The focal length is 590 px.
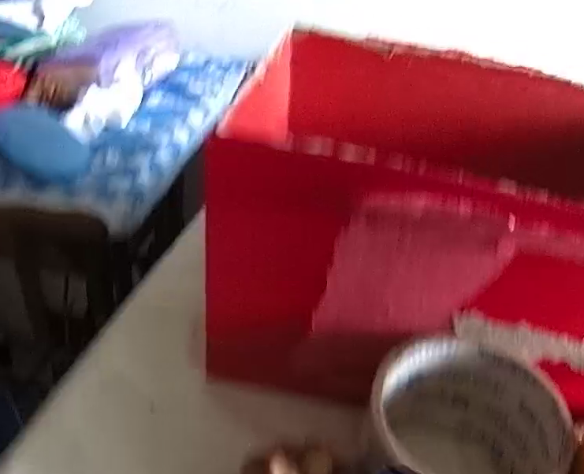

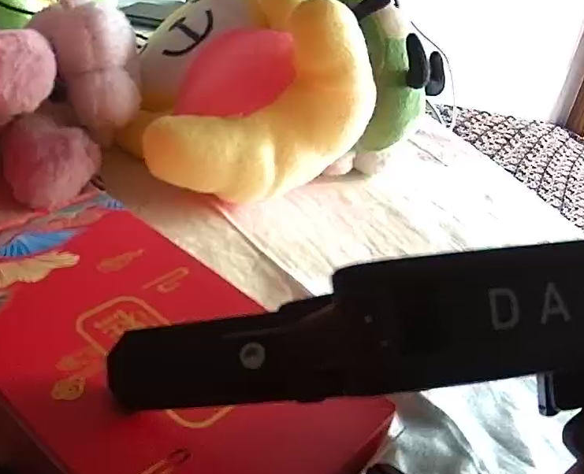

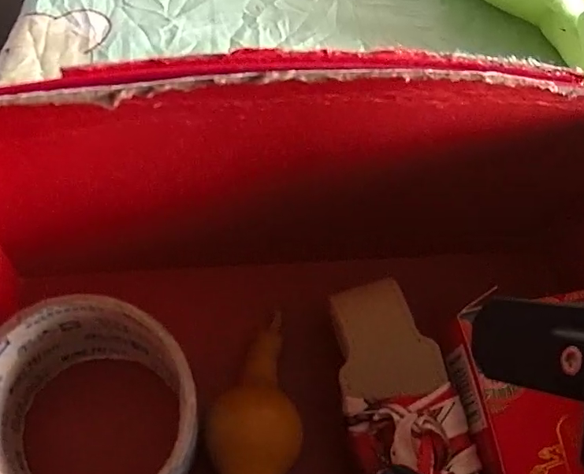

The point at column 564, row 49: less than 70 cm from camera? Yes
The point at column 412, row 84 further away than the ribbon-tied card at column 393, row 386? No
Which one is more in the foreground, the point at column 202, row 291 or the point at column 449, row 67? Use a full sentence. Between the point at column 202, row 291 and the point at column 449, row 67, the one more in the foreground is the point at column 449, row 67.
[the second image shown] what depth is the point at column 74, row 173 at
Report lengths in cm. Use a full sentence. Measured from the camera, the point at column 74, row 173 is 27.2 cm away.
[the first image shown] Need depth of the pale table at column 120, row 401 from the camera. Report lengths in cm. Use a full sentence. The pale table at column 120, row 401 is at a depth of 26.0 cm.
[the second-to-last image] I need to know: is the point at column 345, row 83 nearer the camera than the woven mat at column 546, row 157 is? Yes
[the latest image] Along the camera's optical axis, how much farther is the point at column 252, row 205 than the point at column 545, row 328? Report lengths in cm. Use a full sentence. Subtracting the depth of the point at column 545, row 328 from that of the point at column 252, row 205 gives 12.7 cm.
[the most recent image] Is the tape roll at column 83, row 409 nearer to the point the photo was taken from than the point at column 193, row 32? Yes
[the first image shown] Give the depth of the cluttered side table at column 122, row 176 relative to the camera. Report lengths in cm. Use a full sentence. Relative to the camera, the cluttered side table at column 122, row 176 sits at a depth of 47.6 cm.
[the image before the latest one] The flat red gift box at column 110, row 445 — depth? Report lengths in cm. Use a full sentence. From the lens, the flat red gift box at column 110, row 445 is about 11.7 cm away.
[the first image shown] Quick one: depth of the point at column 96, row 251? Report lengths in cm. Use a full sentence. Seen from the camera, the point at column 96, row 251 lies at a depth of 45.4 cm.
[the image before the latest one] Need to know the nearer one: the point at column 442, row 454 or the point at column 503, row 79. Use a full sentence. Comparing the point at column 442, row 454 and the point at column 503, row 79, the smaller distance from the camera belongs to the point at column 442, row 454.
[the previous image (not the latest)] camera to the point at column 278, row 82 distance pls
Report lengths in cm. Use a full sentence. The range from the camera to the point at column 278, row 82 is 30.3 cm.
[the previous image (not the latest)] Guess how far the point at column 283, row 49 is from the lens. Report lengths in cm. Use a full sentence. The point at column 283, row 49 appears at a camera distance of 30.4 cm.
